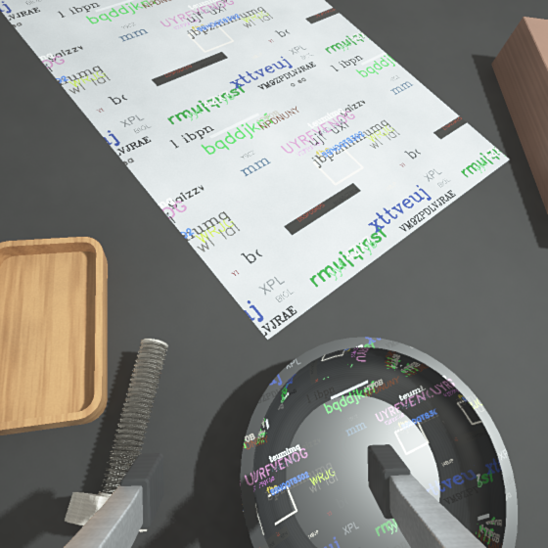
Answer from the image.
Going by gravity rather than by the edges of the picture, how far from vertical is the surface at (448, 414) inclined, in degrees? 39
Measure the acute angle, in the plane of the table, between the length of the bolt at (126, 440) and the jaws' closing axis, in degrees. 81
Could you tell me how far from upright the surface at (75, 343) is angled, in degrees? 90
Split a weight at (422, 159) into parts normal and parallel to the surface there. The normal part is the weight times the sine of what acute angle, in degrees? 90
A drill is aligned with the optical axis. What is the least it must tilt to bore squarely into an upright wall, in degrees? 62
